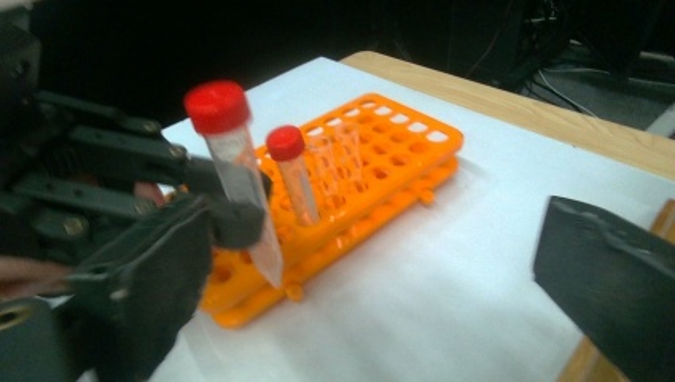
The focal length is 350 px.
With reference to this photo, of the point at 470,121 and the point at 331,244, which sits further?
the point at 470,121

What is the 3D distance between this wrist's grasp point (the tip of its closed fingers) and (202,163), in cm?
9.3

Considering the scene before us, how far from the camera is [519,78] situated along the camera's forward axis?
153.7 centimetres

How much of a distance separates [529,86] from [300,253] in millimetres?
1756

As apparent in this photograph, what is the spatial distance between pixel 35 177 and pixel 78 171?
27 mm

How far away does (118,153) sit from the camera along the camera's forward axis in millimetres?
156

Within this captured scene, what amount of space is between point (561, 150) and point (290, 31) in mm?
1124

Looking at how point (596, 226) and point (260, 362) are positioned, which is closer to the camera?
point (596, 226)

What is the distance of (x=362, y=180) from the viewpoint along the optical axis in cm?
25.7

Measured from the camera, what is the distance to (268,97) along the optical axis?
0.495 metres

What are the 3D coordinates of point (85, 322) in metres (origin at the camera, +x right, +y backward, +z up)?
(-0.041, -0.056, -0.022)

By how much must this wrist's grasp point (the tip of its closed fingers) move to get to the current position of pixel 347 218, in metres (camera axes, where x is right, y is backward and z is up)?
(-0.001, -0.133, -0.014)

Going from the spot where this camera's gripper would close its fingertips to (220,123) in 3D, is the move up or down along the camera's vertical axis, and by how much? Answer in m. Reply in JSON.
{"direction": "up", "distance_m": 0.030}

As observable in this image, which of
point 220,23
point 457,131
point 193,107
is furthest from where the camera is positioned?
point 220,23

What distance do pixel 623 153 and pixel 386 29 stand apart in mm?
1307

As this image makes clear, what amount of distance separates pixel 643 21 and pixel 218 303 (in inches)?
65.57

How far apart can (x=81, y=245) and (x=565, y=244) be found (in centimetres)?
14.7

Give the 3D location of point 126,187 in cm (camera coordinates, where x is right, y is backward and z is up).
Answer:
(-10.5, -17.1, 0.2)

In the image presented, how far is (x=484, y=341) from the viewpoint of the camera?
0.701ft

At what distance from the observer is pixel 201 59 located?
38.57 inches

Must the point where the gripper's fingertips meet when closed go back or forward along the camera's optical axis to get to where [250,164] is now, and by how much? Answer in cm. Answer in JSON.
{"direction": "forward", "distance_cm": 2.6}

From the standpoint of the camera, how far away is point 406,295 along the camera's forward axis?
0.244 meters

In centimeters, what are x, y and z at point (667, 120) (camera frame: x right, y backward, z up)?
(121.1, -126.0, 25.7)

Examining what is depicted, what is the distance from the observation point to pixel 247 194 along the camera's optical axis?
0.145m

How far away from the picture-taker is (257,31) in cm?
111.6

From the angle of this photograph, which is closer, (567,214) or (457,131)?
(567,214)

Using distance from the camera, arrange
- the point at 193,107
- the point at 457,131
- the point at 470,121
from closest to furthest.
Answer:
1. the point at 193,107
2. the point at 457,131
3. the point at 470,121
